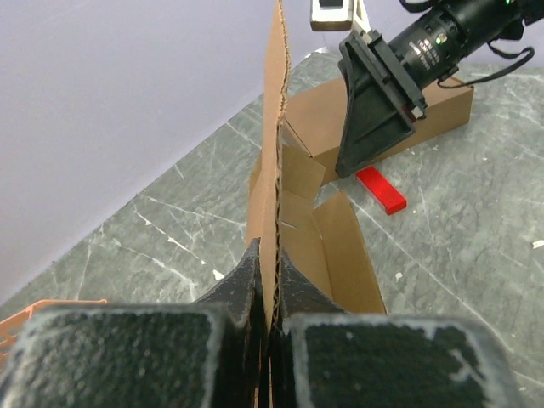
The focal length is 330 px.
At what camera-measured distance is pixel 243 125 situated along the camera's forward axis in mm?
703

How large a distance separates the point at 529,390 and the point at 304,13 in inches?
32.59

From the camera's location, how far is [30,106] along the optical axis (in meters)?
0.486

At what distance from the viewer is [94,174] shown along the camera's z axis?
58.6 centimetres

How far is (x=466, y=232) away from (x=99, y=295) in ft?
1.651

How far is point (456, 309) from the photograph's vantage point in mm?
334

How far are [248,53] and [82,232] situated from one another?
500 millimetres

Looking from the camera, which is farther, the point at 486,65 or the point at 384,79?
the point at 486,65

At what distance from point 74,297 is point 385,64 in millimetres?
519

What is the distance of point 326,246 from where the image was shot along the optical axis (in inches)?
13.62

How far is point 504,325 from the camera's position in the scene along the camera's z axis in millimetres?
312

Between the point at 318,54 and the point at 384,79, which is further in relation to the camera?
the point at 318,54

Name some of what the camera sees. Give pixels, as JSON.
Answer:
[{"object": "cardboard", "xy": [274, 170]}]

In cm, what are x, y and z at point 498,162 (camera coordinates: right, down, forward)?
(30.8, -5.9, 44.6)

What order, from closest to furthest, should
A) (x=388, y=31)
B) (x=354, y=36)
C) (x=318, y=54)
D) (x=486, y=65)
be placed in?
(x=354, y=36)
(x=486, y=65)
(x=388, y=31)
(x=318, y=54)

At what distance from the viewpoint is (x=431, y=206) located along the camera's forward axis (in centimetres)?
42.8

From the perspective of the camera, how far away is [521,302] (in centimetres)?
32.2

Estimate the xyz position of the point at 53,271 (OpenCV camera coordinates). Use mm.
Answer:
(-366, 110, 553)
